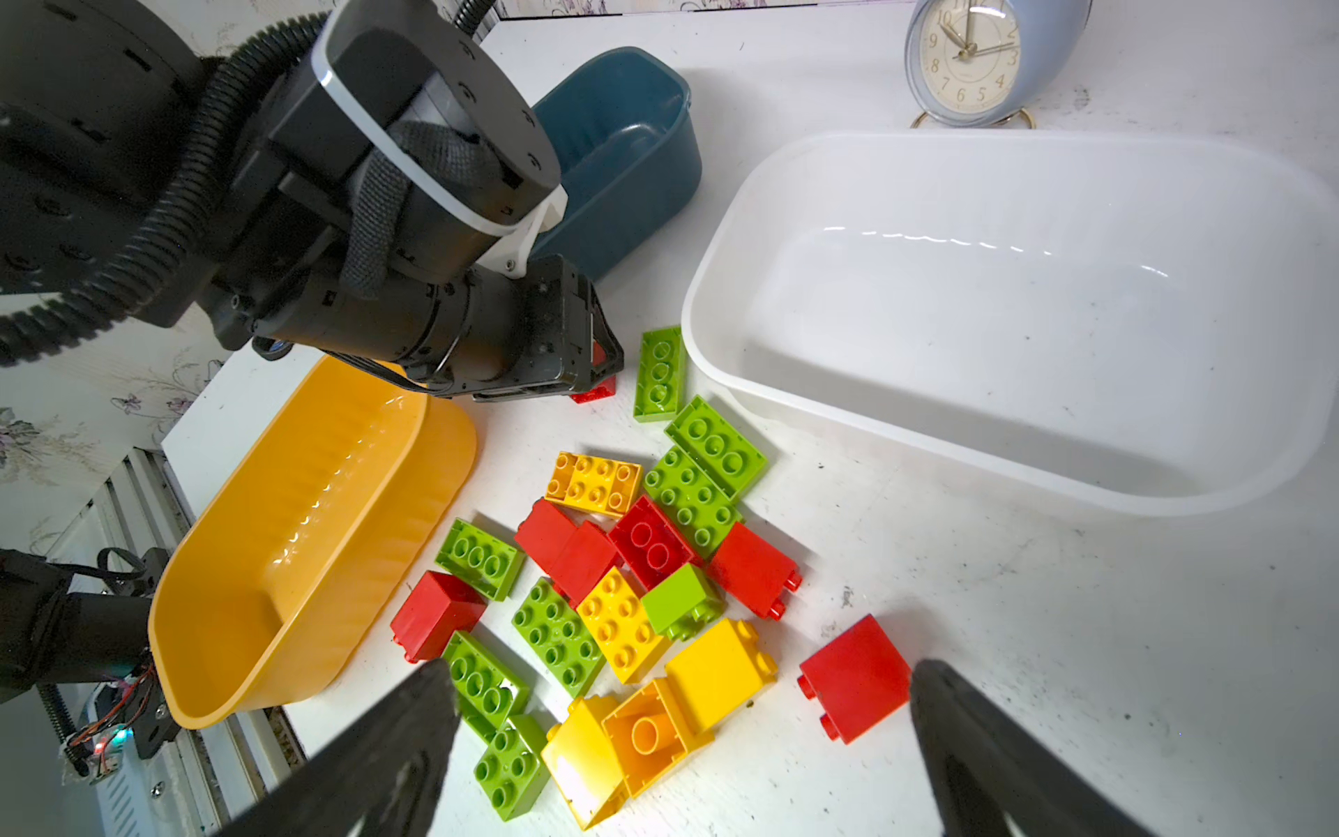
Horizontally in the camera view, the space between the red lego seen at column 858, row 675 and the green lego seen at column 551, row 626 lies on which side of the red lego seen at column 858, row 675, right or left?
=> Left.
In the camera's view, should the gripper head right or left to get from the green lego seen at column 551, row 626 to the red lego seen at column 858, row 675?
=> Right.
